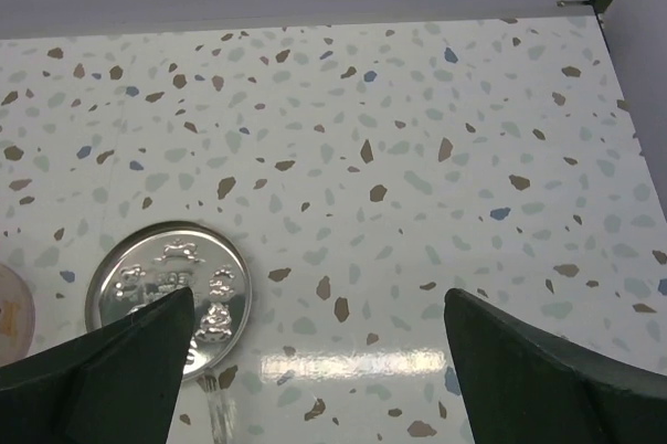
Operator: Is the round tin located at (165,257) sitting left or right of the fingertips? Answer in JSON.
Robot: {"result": "left"}
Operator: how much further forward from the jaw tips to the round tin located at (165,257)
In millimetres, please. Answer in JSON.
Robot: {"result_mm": 152}
